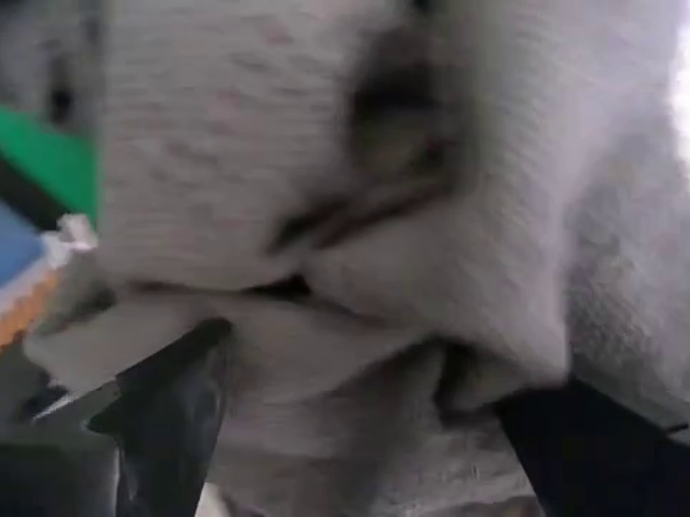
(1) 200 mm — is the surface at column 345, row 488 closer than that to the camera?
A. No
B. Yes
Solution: B
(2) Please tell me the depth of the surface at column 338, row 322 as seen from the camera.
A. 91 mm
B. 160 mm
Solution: A
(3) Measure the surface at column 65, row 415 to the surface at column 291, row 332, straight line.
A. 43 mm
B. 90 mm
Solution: A
